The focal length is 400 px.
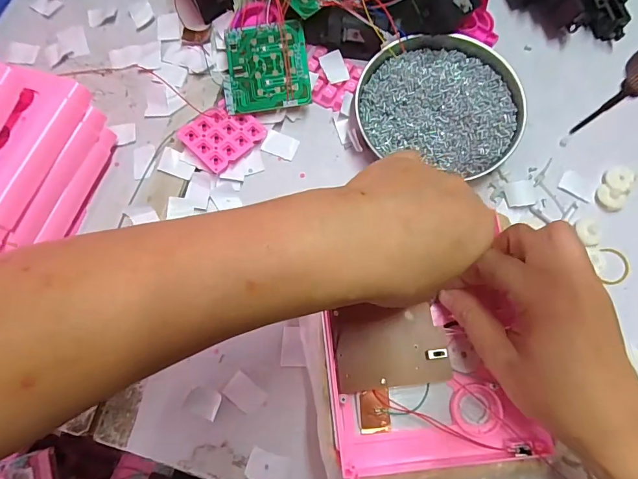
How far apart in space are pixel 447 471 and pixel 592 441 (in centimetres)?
8.8

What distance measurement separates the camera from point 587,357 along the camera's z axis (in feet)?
0.651

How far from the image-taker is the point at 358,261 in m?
0.167

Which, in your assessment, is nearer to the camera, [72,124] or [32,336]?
[32,336]

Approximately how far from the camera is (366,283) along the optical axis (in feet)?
0.559

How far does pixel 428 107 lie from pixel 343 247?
22.2cm

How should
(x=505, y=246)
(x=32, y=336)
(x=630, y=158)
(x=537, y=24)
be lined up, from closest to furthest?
(x=32, y=336) < (x=505, y=246) < (x=630, y=158) < (x=537, y=24)

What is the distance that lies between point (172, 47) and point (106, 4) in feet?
0.281

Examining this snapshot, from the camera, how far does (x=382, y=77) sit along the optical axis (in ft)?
1.131

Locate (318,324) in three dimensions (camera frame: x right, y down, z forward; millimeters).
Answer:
(0, 59, 276)

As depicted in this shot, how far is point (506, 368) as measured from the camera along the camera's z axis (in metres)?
0.223

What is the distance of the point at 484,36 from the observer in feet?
1.153

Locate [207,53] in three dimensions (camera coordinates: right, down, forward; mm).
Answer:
(-100, -168, 359)

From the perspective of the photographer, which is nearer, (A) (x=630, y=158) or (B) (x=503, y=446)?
(B) (x=503, y=446)

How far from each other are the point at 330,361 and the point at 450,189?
0.135 metres

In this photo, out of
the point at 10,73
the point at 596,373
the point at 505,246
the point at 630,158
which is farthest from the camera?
the point at 630,158

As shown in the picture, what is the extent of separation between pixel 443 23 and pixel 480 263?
0.216 m

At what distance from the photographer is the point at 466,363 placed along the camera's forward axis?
0.893 feet

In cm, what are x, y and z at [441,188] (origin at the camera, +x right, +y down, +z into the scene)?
(6.2, -2.6, 20.3)

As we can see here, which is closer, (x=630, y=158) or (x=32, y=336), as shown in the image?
(x=32, y=336)

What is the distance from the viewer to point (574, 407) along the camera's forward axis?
202 mm

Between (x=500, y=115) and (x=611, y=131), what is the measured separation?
10.5 centimetres

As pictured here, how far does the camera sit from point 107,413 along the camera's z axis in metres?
0.300
